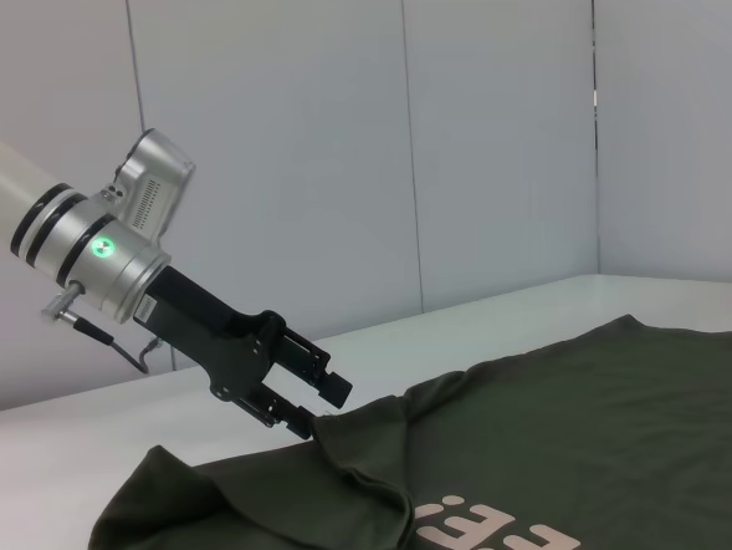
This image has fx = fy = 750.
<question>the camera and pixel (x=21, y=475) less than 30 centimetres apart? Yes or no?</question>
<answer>no</answer>
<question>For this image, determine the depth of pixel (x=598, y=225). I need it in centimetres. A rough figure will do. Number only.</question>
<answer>130</answer>
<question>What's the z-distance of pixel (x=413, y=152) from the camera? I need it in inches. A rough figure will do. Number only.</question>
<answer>42</answer>
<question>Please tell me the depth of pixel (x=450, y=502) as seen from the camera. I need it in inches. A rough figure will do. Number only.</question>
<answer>18</answer>
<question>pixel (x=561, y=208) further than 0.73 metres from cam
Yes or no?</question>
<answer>yes</answer>
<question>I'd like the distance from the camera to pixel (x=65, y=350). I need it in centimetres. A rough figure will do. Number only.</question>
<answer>82</answer>
